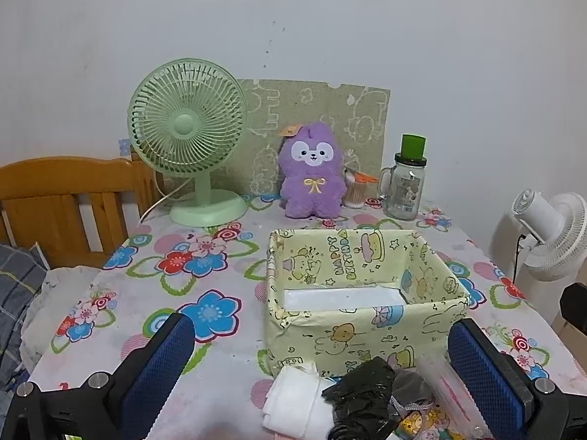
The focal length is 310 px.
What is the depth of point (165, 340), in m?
0.088
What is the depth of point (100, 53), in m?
0.527
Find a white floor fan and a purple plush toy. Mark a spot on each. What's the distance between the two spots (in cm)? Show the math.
White floor fan: pixel (555, 229), depth: about 67.9 cm
Purple plush toy: pixel (315, 175), depth: about 62.8 cm
Gap across the image: about 68.9 cm
Depth gap = 67.9 - 62.8 = 5.1 cm
Distance = sqrt(gap across the image^2 + depth gap^2) = sqrt(68.9^2 + 5.1^2) = 69.1 cm
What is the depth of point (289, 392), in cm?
23.2
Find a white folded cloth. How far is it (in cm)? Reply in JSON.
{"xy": [295, 403], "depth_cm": 22.4}
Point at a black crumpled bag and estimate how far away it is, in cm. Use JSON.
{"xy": [362, 403], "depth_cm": 20.5}
